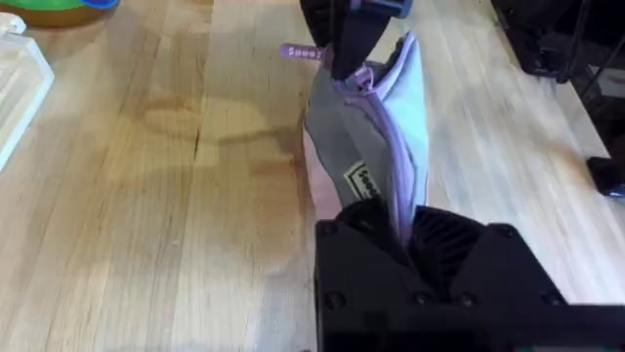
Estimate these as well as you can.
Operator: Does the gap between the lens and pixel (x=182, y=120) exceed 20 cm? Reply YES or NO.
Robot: YES.
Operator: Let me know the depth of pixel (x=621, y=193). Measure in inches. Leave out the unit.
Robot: 14.6
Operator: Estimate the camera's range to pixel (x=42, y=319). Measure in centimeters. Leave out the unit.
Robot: 22.6
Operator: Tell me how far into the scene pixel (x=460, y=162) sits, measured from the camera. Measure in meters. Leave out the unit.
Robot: 0.350
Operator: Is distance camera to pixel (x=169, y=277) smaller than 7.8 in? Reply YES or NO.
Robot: NO.
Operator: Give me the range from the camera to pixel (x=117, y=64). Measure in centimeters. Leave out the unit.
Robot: 32.1
